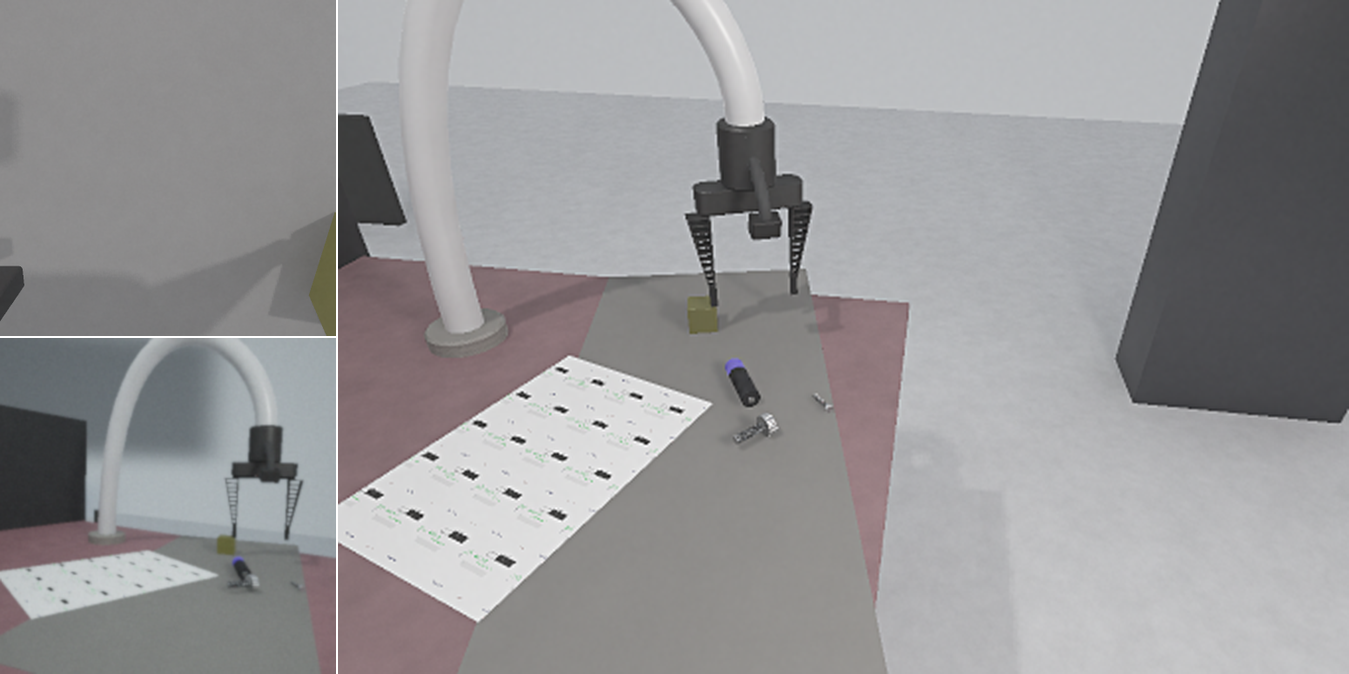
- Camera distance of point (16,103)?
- 6.2 in
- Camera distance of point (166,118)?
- 6.1 in
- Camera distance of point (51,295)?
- 7.0 in
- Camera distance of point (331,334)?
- 5.7 in
